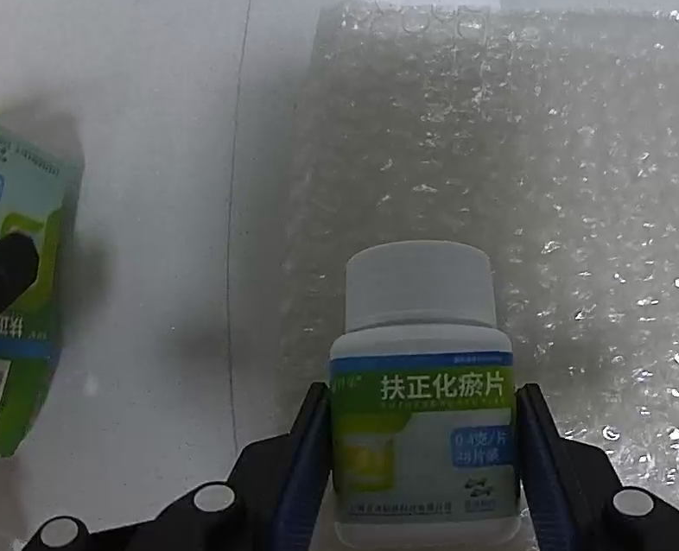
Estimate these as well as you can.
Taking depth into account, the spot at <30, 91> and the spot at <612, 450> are 0.286 meters apart.
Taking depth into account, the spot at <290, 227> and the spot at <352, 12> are 0.087 meters apart.
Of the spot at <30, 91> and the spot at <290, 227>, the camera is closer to the spot at <290, 227>.
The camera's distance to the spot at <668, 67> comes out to 0.156 meters.
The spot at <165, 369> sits 0.175 meters from the camera.
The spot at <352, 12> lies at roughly 0.187 meters from the camera.
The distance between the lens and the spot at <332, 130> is 0.177 meters.
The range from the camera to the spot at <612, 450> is 0.138 meters.
